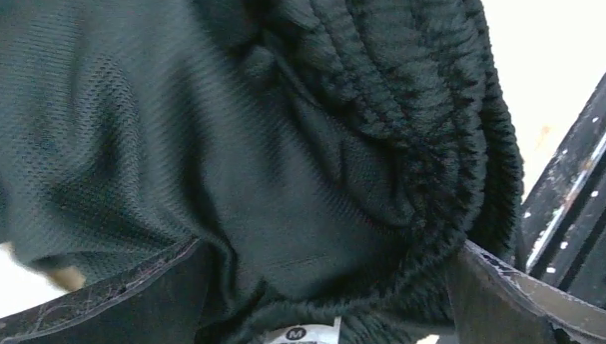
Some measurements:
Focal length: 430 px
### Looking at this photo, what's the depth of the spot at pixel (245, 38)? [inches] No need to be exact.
5 in

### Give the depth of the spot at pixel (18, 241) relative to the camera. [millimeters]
147 mm

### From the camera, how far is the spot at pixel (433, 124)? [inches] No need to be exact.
5 in

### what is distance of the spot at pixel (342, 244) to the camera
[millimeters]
137 mm

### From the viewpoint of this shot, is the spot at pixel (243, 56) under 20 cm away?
Yes

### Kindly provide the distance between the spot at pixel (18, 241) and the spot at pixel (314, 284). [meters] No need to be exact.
0.10 m

